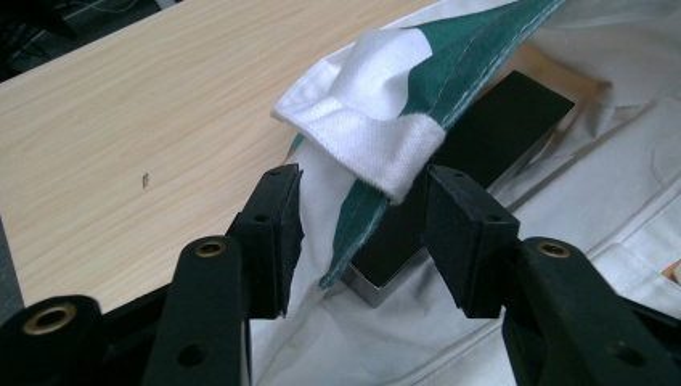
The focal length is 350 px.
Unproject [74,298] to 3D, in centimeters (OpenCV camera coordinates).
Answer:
(-4.8, 1.9, 6.3)

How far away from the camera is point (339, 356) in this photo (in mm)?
204

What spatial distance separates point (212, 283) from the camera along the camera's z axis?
0.064 m

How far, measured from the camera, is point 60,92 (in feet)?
1.171

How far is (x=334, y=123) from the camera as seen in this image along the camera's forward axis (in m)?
0.143

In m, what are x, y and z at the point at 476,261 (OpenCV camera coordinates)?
(0.031, 0.015, 0.079)

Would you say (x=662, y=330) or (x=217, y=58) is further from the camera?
(x=217, y=58)

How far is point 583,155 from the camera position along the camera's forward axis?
268mm

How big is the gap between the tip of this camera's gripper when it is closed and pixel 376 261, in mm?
89

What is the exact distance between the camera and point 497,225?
0.249ft

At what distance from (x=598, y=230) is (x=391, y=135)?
0.657 feet

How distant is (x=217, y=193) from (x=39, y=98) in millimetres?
239

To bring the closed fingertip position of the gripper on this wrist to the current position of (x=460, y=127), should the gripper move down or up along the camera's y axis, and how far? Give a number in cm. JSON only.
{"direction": "up", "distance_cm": 4.5}

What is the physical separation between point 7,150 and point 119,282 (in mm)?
195

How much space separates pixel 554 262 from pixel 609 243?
0.721ft

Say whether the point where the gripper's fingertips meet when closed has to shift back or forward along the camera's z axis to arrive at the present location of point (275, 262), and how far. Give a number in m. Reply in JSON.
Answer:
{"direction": "back", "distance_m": 0.030}

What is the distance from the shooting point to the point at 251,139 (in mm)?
311

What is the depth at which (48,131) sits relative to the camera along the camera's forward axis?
33.2 centimetres

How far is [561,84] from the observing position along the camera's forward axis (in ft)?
0.975

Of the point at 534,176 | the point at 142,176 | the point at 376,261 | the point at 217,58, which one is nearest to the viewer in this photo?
the point at 376,261

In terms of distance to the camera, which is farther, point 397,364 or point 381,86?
point 397,364

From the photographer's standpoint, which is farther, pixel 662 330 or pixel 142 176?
pixel 142 176

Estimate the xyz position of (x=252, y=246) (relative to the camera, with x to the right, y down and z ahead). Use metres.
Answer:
(-0.020, 0.012, 0.079)

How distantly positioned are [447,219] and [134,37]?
439mm

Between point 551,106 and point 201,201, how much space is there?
0.268 m

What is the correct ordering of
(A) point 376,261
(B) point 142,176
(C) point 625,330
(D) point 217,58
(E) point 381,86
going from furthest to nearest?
(D) point 217,58 → (B) point 142,176 → (A) point 376,261 → (E) point 381,86 → (C) point 625,330

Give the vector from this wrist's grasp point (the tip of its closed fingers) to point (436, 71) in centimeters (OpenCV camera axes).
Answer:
(2.9, -5.2, 3.2)
